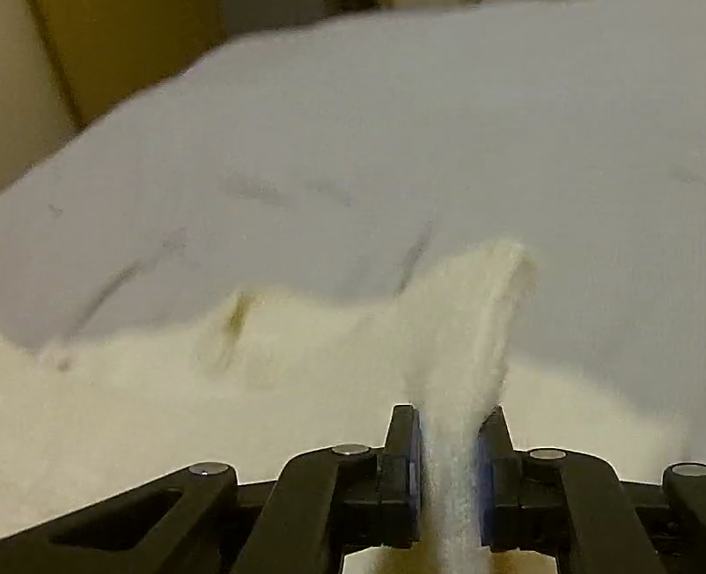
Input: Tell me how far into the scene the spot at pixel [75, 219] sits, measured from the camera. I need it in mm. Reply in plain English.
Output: The spot at pixel [75, 219] appears at a camera distance of 801mm.
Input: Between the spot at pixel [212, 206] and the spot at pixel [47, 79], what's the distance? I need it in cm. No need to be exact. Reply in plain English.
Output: From the spot at pixel [212, 206] to the spot at pixel [47, 79] it is 167cm.
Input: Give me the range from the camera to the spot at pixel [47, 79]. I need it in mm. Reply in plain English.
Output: The distance between the lens and the spot at pixel [47, 79] is 1978mm.
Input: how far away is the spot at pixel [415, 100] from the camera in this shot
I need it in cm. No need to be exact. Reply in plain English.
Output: The spot at pixel [415, 100] appears at a camera distance of 79cm.
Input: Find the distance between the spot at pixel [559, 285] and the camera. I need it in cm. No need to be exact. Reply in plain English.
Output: The estimated depth of the spot at pixel [559, 285] from the camera is 43cm.
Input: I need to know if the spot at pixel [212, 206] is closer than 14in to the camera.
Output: no
